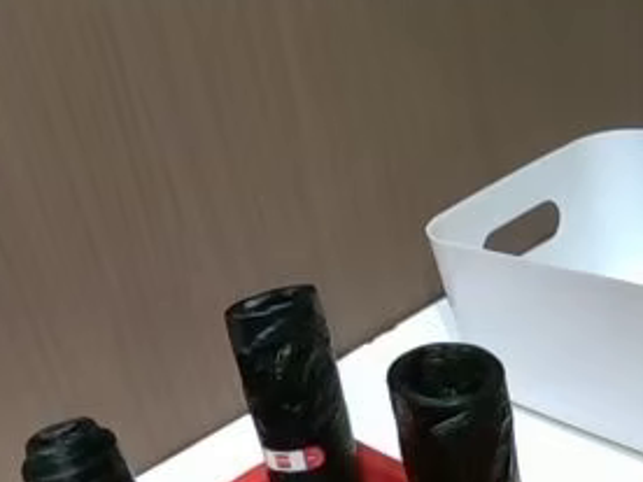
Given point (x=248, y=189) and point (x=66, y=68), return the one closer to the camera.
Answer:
Point (x=66, y=68).
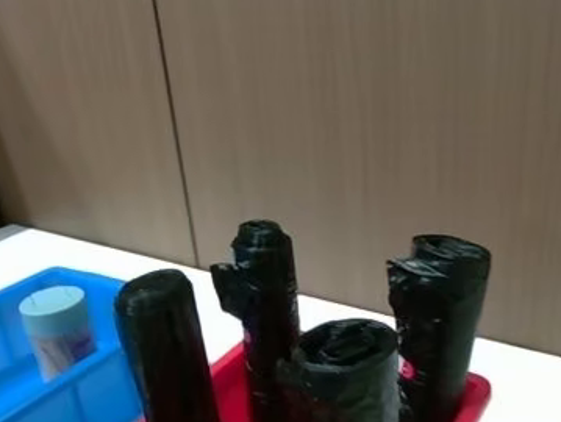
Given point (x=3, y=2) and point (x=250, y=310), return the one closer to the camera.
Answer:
Point (x=250, y=310).
